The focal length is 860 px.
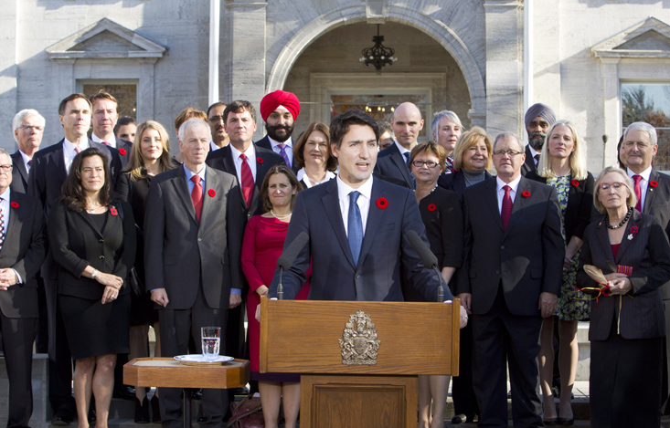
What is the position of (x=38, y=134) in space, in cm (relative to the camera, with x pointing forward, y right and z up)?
(691, -235, 63)

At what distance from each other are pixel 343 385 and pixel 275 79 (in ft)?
35.1

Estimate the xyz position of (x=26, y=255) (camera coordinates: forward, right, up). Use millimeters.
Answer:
(6207, -2195, -291)

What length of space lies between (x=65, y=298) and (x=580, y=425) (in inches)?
149

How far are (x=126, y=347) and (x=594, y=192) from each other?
11.2 feet

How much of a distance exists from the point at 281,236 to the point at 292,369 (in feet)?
7.83

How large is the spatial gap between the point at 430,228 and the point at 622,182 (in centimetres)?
135

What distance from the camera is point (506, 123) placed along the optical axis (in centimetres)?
1383

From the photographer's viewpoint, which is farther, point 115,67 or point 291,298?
point 115,67

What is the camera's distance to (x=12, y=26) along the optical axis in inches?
621

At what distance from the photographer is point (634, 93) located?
50.7ft

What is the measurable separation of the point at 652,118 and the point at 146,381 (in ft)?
43.0

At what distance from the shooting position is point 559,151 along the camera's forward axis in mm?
6406

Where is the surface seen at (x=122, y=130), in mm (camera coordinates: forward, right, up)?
(7973, -1949, 774)

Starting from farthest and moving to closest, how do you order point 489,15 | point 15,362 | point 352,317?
point 489,15, point 15,362, point 352,317

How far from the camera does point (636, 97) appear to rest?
1547 centimetres

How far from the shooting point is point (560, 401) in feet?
20.7

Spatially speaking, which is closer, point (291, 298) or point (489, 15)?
point (291, 298)

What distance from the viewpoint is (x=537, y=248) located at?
598 cm

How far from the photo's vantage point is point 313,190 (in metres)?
4.60

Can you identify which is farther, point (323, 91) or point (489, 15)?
point (323, 91)

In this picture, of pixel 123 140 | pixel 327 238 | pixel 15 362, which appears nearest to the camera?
pixel 327 238

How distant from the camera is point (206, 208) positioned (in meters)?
6.12
